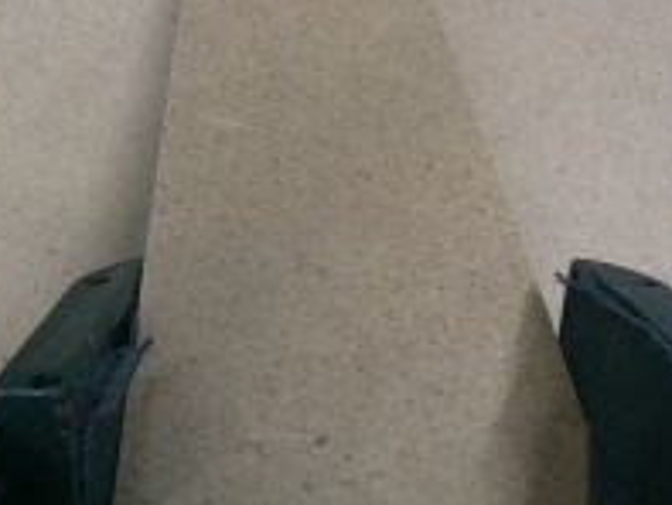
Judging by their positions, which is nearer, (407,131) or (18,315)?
(407,131)

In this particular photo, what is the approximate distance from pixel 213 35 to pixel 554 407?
77 millimetres

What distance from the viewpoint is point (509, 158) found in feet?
0.553

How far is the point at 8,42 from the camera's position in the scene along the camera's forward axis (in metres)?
0.172

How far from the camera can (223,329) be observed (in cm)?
8.7

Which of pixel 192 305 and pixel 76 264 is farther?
pixel 76 264

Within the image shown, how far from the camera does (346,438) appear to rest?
8.1 centimetres

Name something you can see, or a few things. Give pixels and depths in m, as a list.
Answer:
- stand (346, 359): 0.087 m

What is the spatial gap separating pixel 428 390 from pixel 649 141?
0.114 metres

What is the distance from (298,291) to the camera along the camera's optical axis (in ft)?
0.297

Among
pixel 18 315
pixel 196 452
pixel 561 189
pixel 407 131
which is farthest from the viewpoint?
pixel 561 189

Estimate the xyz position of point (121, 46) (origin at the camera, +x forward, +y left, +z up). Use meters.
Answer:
(0.172, 0.050, 0.048)

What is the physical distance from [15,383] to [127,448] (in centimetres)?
1.7

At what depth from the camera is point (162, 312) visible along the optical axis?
8.8cm

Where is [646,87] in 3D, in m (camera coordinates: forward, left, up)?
(0.179, -0.072, 0.038)

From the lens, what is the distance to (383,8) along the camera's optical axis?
0.129 metres

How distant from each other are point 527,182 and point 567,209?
1.1cm

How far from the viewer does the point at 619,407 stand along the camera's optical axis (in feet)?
0.263
